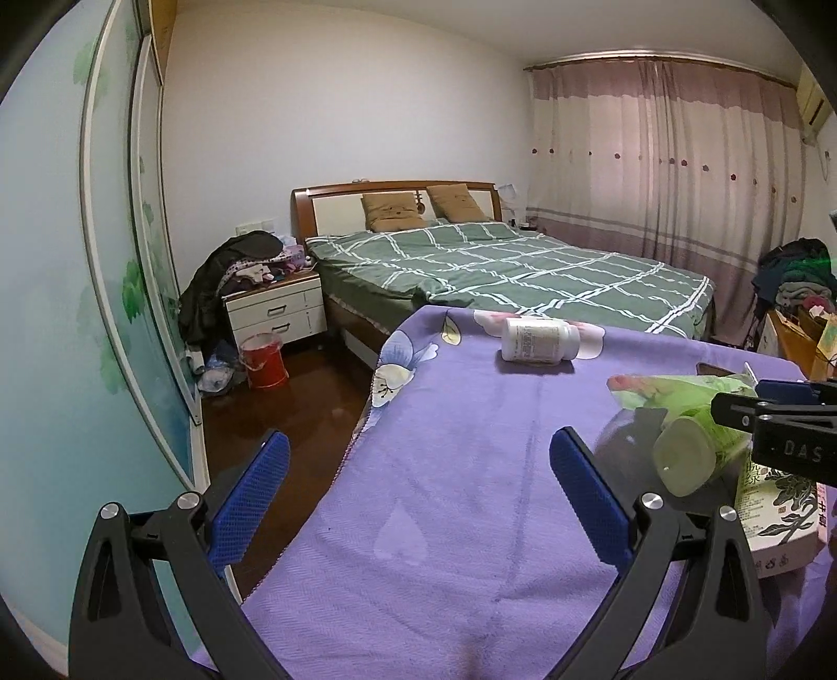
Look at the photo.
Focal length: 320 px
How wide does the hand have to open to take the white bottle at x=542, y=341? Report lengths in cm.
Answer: 4.8 cm
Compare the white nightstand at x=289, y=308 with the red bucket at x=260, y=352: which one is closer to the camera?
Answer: the red bucket
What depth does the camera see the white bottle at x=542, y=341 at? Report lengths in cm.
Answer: 32.3 cm
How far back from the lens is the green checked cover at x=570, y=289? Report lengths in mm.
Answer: 1165 mm
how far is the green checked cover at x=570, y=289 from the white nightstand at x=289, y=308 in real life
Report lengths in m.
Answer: 1.485 m
